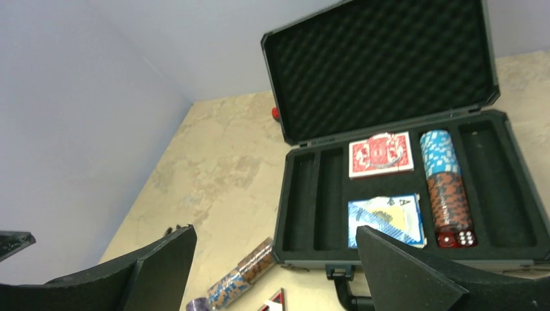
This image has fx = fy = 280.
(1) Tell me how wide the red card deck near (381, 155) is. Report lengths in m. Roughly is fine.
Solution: 0.09 m
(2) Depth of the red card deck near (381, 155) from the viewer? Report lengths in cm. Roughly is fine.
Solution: 42 cm
